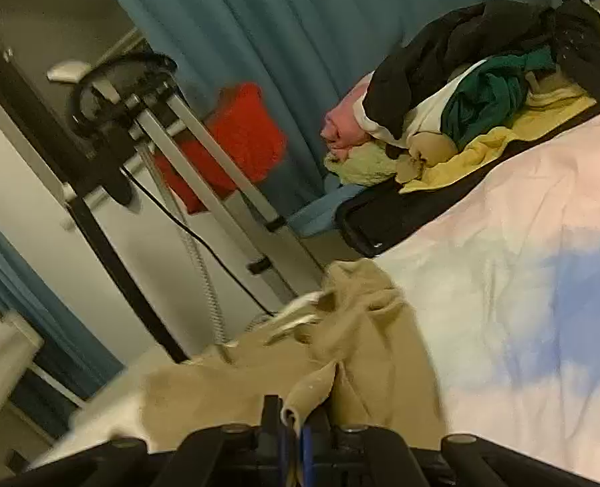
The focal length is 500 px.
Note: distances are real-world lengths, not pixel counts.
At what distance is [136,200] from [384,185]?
34.22 inches

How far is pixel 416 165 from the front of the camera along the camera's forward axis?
3.556 ft

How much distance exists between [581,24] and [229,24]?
0.908m

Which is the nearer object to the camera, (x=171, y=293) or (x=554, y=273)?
(x=554, y=273)

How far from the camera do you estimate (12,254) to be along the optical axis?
5.459 feet

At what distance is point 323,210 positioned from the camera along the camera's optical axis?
1223 mm

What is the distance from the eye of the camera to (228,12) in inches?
50.42

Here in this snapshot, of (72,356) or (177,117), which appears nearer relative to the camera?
(177,117)

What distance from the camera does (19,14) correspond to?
4.796 feet

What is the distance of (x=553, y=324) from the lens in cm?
30.1

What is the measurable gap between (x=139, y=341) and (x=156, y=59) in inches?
45.55

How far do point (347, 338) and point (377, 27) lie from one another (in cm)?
119.0

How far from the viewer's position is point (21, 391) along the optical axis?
1.774 meters

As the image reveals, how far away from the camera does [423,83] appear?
0.982m

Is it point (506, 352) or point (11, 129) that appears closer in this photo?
point (506, 352)

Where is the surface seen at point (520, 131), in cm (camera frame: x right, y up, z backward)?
(45.1, 23.8, -93.7)

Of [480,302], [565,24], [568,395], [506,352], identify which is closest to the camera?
[568,395]

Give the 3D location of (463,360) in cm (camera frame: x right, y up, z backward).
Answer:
(11.5, -8.0, -33.0)

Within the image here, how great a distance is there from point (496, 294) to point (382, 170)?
2.679 ft

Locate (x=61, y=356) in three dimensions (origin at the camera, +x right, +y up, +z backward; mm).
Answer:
(-944, -431, -1764)

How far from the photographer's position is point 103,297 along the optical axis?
1787mm

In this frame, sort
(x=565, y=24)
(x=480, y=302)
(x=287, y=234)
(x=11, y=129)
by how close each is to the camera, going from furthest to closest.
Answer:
(x=11, y=129) → (x=287, y=234) → (x=565, y=24) → (x=480, y=302)

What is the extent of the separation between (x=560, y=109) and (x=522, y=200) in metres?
0.644
